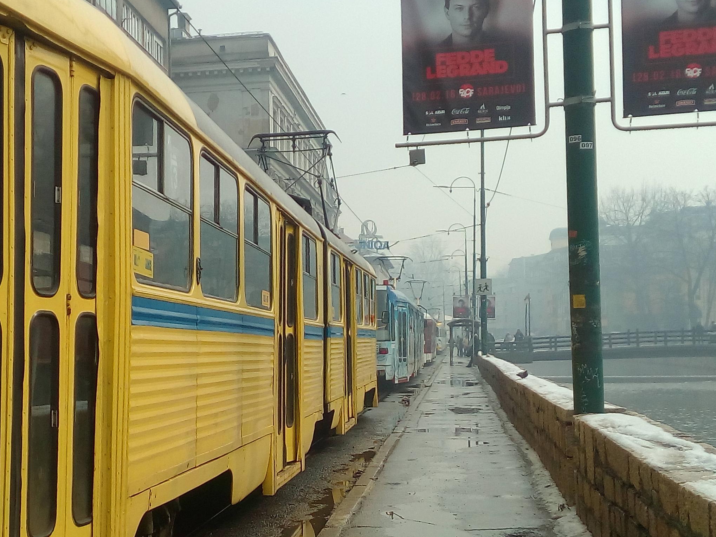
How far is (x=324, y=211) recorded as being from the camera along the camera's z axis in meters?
12.1

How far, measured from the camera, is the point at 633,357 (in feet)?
188

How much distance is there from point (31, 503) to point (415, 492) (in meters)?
6.49

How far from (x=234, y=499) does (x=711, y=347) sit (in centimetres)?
5396

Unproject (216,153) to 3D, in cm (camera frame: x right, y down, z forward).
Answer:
(-95, -77, 626)

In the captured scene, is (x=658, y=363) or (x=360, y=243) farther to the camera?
(x=658, y=363)

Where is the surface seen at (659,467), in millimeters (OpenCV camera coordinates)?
(1564, 1050, 5090)

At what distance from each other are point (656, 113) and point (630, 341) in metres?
53.9

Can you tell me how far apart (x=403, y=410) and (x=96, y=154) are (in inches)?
715

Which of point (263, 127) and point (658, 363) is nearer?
point (263, 127)

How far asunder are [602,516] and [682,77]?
17.8ft

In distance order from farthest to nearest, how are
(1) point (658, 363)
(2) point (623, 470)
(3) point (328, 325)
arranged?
(1) point (658, 363)
(3) point (328, 325)
(2) point (623, 470)

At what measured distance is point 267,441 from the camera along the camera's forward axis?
7.86 m

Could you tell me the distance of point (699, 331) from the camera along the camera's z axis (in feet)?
198

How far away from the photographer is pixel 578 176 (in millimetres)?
8750

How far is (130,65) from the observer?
14.4ft

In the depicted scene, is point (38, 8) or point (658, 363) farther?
point (658, 363)

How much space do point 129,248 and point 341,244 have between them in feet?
30.1

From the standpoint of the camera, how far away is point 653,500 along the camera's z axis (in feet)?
17.0

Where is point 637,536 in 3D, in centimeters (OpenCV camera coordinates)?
(162, 157, 565)

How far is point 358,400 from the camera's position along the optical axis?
50.1 feet

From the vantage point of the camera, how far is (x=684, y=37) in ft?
33.8

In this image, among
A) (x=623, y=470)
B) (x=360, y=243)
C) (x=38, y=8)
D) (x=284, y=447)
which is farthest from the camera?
(x=360, y=243)
